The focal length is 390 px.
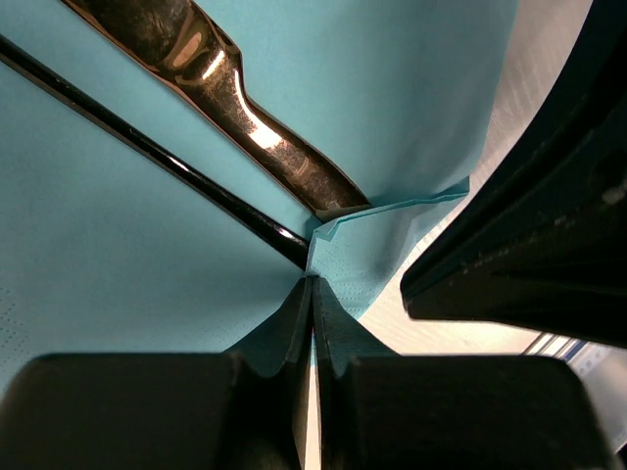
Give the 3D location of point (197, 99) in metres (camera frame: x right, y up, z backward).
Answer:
(-0.032, 0.042, -0.108)

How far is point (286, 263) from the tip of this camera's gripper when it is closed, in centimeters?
1.4

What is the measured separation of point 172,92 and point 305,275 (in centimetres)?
8.2

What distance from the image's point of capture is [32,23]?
3.38 inches

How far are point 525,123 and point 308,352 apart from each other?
0.15m

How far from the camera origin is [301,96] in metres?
0.12

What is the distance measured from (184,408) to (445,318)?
0.406ft

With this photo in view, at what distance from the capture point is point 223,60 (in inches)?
4.15

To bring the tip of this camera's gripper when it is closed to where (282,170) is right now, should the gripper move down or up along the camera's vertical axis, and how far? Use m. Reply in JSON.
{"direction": "up", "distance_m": 0.043}

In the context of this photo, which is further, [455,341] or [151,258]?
[455,341]

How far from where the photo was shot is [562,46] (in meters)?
0.16

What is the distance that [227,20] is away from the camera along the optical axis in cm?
10.2

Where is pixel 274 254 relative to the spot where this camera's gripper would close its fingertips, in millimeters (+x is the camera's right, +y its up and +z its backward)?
(-12, 15, 5)

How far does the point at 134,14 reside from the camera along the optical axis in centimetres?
9.1

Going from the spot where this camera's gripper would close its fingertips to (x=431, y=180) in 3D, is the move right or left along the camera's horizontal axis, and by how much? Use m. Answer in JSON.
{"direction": "right", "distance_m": 0.053}

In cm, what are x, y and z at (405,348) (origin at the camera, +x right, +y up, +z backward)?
(5.2, -5.5, -21.2)

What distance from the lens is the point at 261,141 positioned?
0.399 feet

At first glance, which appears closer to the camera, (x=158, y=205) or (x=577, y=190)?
(x=577, y=190)

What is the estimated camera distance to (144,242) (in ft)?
0.40

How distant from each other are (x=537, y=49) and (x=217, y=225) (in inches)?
5.70

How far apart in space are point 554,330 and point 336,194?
83 millimetres

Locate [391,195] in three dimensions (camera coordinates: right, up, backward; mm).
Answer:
(33, 22, -157)

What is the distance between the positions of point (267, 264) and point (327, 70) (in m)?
0.07

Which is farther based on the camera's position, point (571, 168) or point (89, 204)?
point (89, 204)

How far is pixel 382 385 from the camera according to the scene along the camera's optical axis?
33mm

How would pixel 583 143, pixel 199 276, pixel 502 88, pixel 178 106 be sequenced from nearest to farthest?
pixel 583 143
pixel 178 106
pixel 199 276
pixel 502 88

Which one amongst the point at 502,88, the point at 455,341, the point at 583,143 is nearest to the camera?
the point at 583,143
